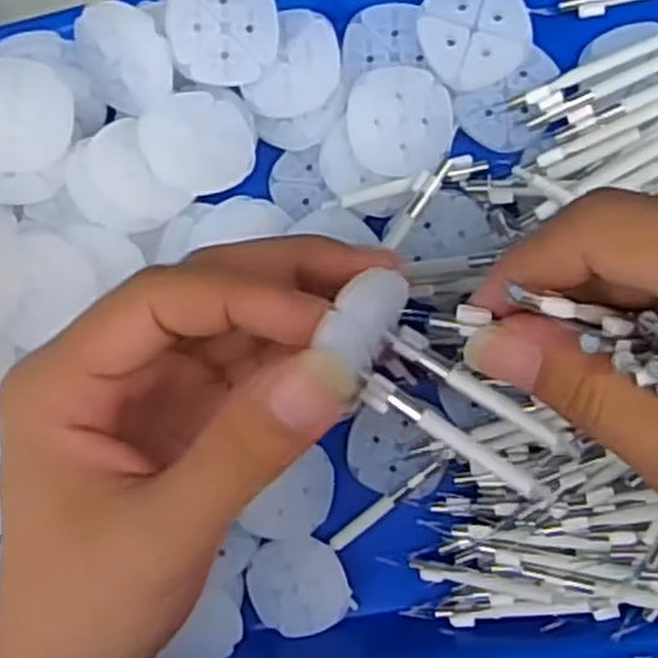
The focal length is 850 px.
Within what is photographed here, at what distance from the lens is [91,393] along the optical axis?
8.16 inches

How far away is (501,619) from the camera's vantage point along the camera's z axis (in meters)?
0.284

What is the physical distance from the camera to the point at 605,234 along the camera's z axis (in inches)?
6.99

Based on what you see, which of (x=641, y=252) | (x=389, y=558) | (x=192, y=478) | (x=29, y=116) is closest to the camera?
(x=641, y=252)

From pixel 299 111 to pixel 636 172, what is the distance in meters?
0.113

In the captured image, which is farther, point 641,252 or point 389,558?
point 389,558

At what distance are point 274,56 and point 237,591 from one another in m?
0.188

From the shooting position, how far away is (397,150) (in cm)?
28.6

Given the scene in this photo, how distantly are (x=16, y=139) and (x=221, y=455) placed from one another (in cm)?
14.5

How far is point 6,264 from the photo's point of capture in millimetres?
267

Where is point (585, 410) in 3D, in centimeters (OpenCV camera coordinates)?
(5.8, 1.8, 18.9)

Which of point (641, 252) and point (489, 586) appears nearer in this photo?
point (641, 252)

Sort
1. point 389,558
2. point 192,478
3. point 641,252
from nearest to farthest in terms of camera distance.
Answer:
point 641,252 < point 192,478 < point 389,558

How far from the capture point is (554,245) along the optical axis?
0.184 meters

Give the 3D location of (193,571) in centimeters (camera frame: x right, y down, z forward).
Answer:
(-3.2, 5.7, 20.1)

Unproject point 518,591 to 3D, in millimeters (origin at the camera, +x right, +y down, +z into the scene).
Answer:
(63, 87, 279)

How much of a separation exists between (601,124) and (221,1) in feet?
0.423

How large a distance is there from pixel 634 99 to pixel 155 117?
0.156m

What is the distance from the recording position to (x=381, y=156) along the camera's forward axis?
0.285 m

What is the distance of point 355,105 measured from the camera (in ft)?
0.926

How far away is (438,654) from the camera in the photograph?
0.295 metres

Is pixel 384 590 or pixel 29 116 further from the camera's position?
pixel 384 590

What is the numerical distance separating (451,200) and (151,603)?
0.530 ft
